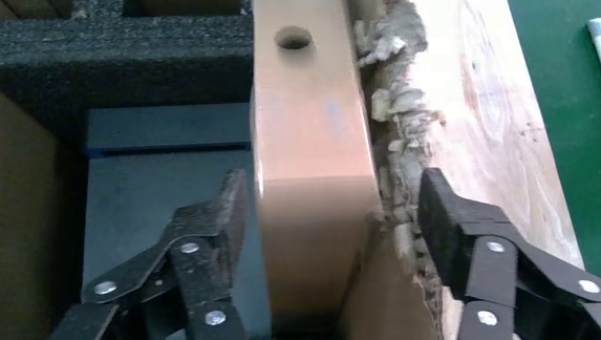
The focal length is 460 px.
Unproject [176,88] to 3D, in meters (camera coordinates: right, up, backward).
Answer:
(-0.106, 0.069, -0.394)

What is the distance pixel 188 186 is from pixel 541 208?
0.920m

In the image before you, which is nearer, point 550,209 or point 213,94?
point 213,94

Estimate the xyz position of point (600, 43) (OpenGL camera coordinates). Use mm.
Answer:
(877, 369, -1320)

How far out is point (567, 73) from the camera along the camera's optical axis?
1.306 m

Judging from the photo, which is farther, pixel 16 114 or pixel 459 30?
pixel 459 30

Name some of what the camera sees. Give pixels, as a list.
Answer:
- box (312, 146)

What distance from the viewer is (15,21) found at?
36.9 cm

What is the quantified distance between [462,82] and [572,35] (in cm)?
50.1

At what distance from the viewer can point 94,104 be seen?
418 mm

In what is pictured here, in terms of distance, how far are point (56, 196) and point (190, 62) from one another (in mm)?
234

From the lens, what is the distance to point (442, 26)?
3.732 feet

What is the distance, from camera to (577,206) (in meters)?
1.219

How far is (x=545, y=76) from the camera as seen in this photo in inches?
51.11

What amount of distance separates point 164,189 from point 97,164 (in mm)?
68

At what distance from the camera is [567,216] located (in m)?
1.064

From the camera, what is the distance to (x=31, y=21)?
1.206 feet

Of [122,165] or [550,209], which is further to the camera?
[550,209]
